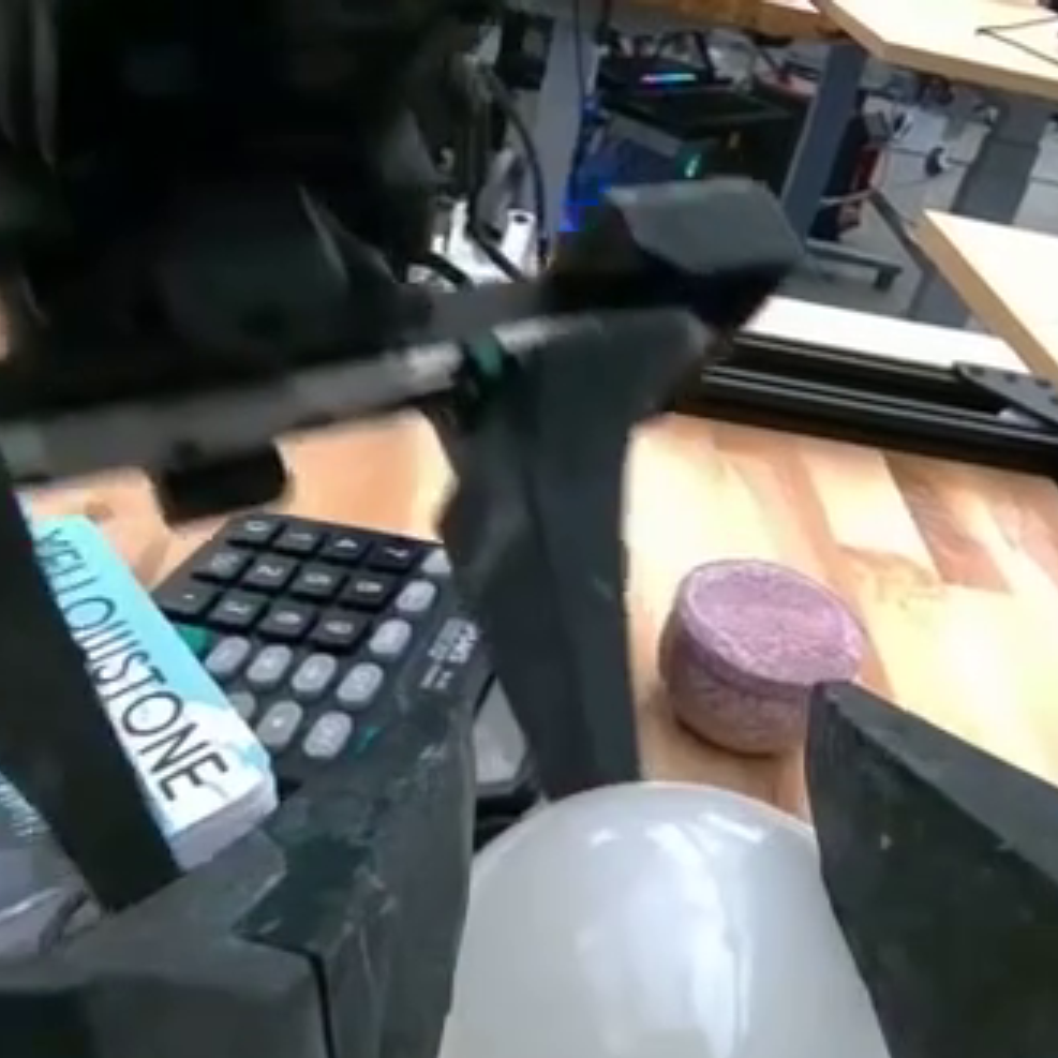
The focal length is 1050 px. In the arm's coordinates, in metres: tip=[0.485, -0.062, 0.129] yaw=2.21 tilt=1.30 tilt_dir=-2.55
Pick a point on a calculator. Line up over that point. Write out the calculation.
Calculator: at (323, 612)
Where the gripper would land: below the image
Offset right in the image ≈ -0.050 m
Offset up in the image ≈ 0.129 m
Image right, in the arm's axes = (cos(yaw), sin(yaw)) = (cos(2.21), sin(2.21)) = (-0.597, 0.803)
Image up, in the arm's axes = (-sin(yaw), cos(yaw)) = (-0.803, -0.597)
Move = offset right * image right + offset up * image up = -0.050 * (-0.597, 0.803) + 0.129 * (-0.803, -0.597) = (-0.074, -0.117) m
Goal = tip + move = (0.485, -0.062) + (-0.074, -0.117) = (0.411, -0.179) m
Length of the move = sqrt((-0.074)^2 + (-0.117)^2) = 0.138 m
Lined up before the move (within 0.02 m)? 0.138 >= 0.02, so no
